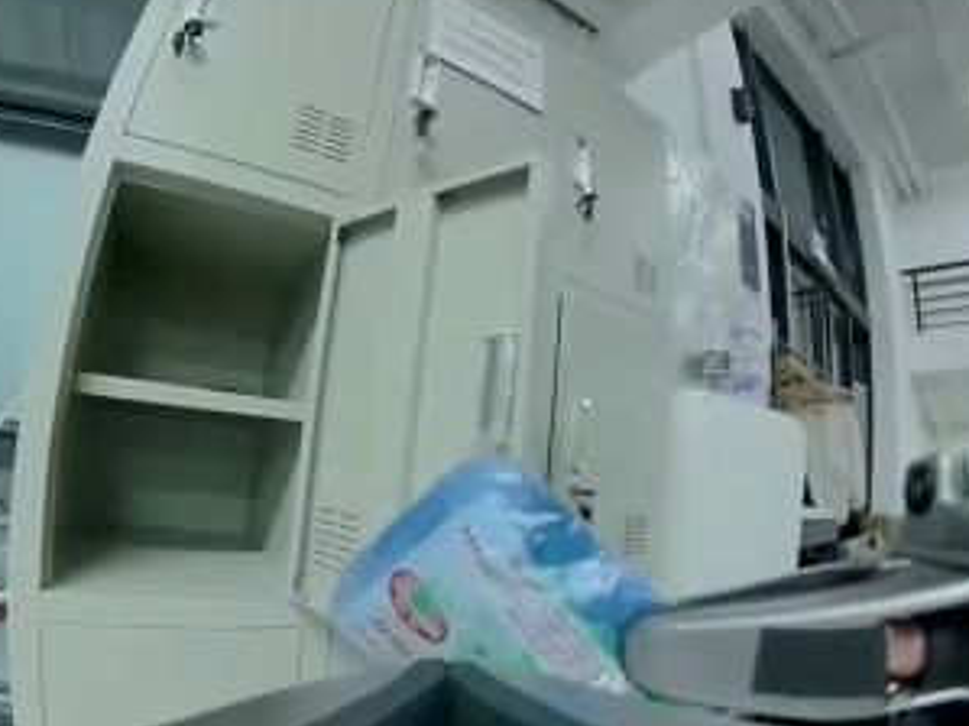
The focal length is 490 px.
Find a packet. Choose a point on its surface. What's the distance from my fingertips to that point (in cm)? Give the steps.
Where the fingertips would meet: at (477, 647), depth ≈ 11.0 cm
Packet: at (494, 578), depth ≈ 15.3 cm
Ahead = object depth - fingertip depth = 15.3 - 11.0 = 4.3 cm
Right of the fingertips ≈ 0.8 cm
Down from the fingertips ≈ -0.3 cm
Total distance = √(ahead² + right² + down²) = √(4.3² + 0.8² + (-0.3)²) = 4.4 cm
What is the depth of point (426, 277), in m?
0.432
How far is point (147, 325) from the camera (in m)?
0.759
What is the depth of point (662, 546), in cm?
80.2
